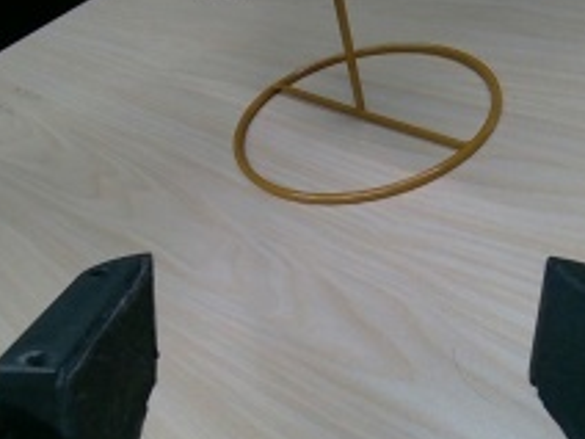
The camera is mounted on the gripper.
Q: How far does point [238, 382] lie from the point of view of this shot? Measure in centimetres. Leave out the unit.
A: 24.5
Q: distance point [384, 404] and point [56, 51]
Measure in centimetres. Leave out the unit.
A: 52.1
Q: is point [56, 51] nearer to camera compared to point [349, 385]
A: nope
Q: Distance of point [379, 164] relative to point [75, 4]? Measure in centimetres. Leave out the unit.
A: 58.6
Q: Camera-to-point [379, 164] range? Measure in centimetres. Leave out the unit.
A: 32.7
